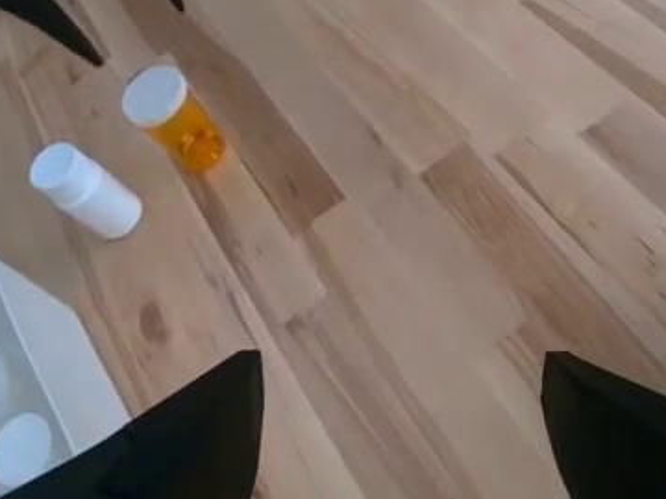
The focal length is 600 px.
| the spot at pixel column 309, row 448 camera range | 33.1 cm |
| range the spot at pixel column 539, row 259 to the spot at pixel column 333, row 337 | 12.6 cm |
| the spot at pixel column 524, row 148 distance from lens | 36.7 cm |
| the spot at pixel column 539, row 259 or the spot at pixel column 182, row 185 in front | the spot at pixel column 539, row 259 |
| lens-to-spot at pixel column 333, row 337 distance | 35.5 cm |
